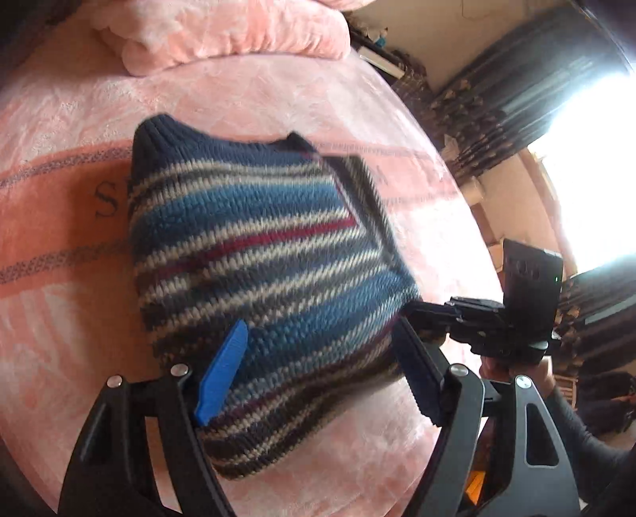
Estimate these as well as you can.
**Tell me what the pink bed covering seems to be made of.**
It seems to be made of a soft, plush fabric.

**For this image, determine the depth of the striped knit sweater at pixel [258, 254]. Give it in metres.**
0.145 m

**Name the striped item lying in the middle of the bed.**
It is a folded knit sweater.

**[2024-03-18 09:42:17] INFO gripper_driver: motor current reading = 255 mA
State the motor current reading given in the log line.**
255 mA

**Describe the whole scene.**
A folded knit garment with blue, cream, dark and red stripes lies on a bed with a pink cover. Black gripper parts reach in from the bottom, and a hand on the right holds another black device. Behind the bed, bright light comes through a window with dark curtains.

